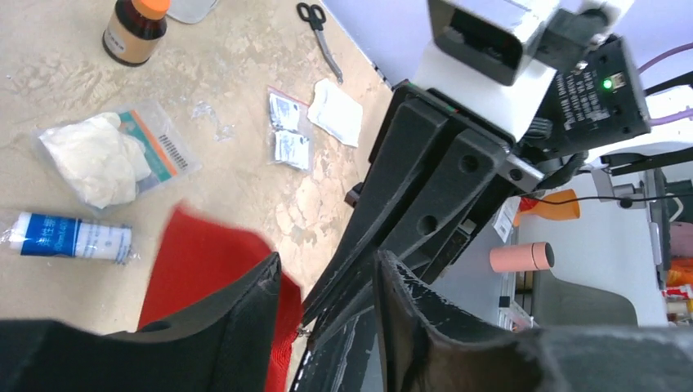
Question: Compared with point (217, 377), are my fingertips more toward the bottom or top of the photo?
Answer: Top.

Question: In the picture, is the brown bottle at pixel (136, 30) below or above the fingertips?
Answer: Above.

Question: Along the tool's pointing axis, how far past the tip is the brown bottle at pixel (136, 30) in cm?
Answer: Around 26.4 cm.

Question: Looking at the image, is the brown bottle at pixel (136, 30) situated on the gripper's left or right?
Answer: Left.

